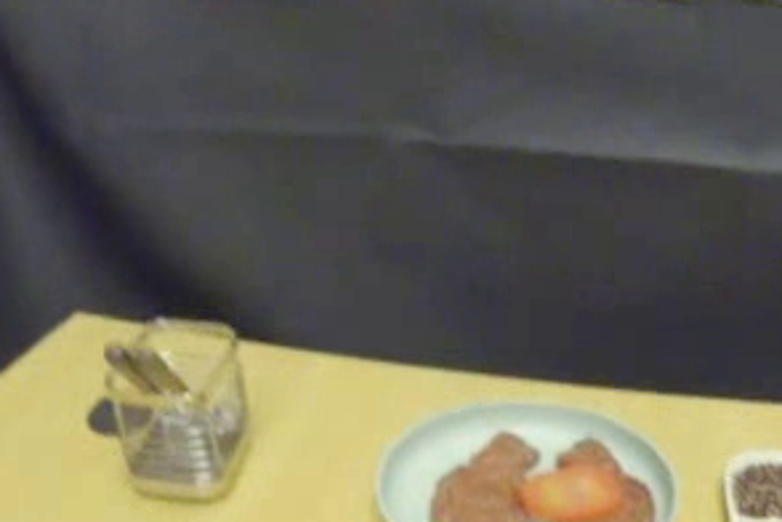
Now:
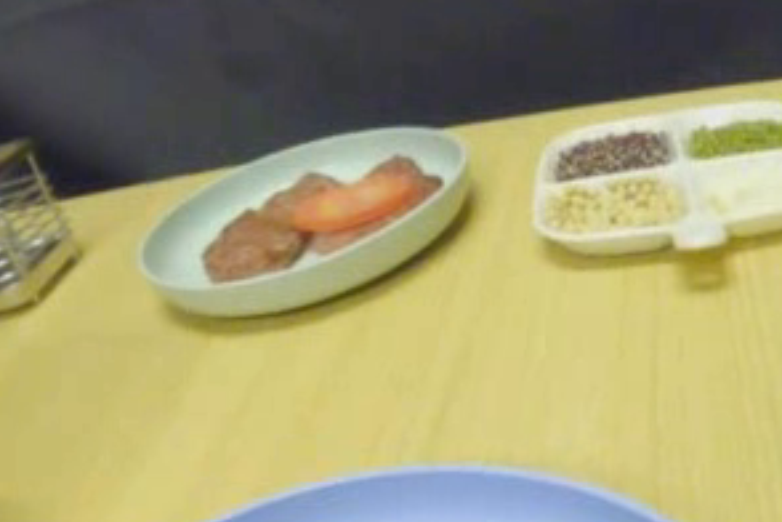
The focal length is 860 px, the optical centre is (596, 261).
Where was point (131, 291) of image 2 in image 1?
[340, 518]
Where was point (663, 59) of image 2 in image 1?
[769, 342]
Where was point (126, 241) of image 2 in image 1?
[308, 442]
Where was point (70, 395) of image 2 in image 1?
out of view
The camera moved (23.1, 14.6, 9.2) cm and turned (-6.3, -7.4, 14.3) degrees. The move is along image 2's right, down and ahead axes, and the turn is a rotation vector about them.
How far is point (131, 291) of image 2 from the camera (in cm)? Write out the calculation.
Same point in image 1: (340, 518)
Lens distortion: too large to triangulate
Depth by eye ≈ 47.6 cm
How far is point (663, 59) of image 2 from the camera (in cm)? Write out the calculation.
Same point in image 1: (769, 342)
Lens distortion: too large to triangulate
Depth by eye ≈ 74.0 cm
